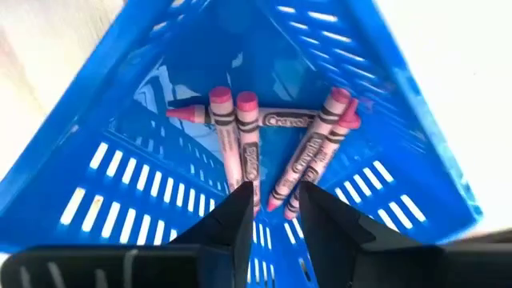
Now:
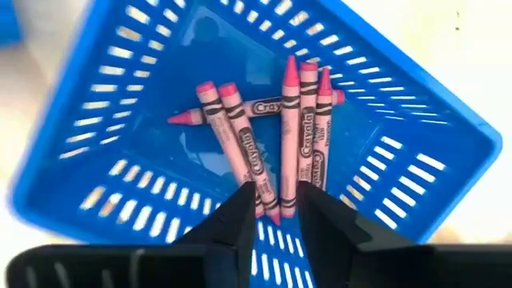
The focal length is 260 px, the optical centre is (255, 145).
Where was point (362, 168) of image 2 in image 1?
[346, 183]
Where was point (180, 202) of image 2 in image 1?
[166, 199]
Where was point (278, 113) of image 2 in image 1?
[288, 128]
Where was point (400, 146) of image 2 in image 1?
[391, 180]
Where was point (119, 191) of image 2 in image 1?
[100, 193]
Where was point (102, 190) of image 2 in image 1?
[82, 192]
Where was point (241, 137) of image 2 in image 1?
[245, 149]
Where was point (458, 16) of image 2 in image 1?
[501, 66]
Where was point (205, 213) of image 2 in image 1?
[190, 208]
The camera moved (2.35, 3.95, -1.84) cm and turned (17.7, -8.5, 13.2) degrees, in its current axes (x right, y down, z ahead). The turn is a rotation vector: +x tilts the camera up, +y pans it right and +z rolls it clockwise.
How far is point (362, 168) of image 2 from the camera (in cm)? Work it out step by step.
Match in image 1: (346, 183)
Lens distortion: small
Without the rotation = (346, 183) rotated by (-17.7, 8.5, -13.2) degrees = (420, 246)
Parallax in y = 246 - 168 = 78 px
Pixels from centre = 246 - 145 = 101 px
Depth = (focal length * move down - pixels from centre * move ahead) / parallax = (260 * 3.95 - 101 * (-1.84)) / 78 = (1027 - (-185.84)) / 78 = 1212.84 / 78 = 15.5 cm
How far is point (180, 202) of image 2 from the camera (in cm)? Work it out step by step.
Match in image 1: (166, 199)
Lens distortion: small
Without the rotation = (166, 199) rotated by (-17.7, 8.5, -13.2) degrees = (224, 304)
Parallax in y = 304 - 202 = 102 px
Pixels from centre = 304 - 145 = 159 px
Depth = (focal length * move down - pixels from centre * move ahead) / parallax = (260 * 3.95 - 159 * (-1.84)) / 102 = (1027 - (-292.56)) / 102 = 1319.56 / 102 = 12.9 cm
